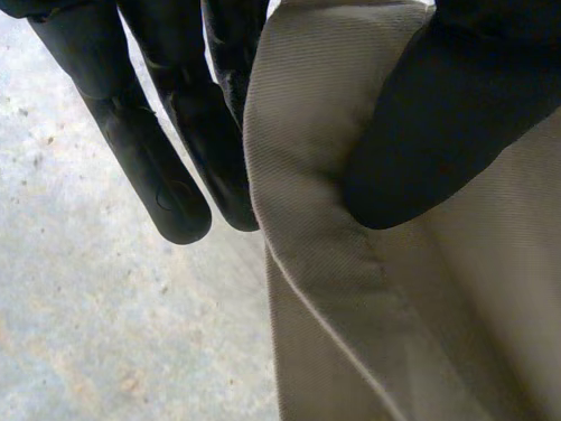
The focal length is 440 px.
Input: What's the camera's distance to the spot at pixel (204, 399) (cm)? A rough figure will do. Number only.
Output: 63
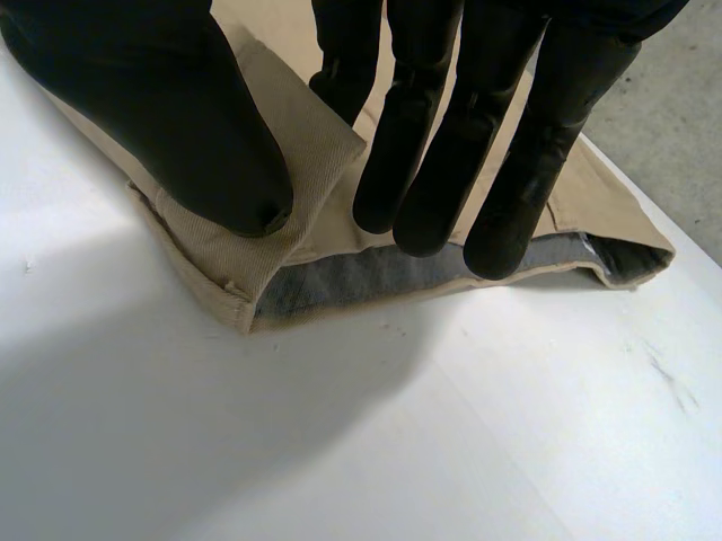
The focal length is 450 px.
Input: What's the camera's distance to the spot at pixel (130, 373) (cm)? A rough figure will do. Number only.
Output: 11
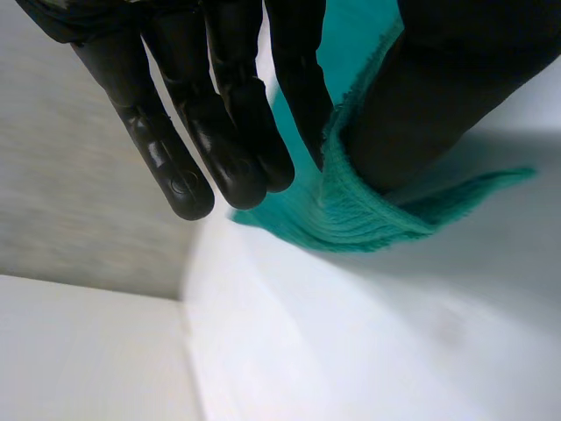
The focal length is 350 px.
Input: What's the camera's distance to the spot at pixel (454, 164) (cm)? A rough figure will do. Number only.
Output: 19
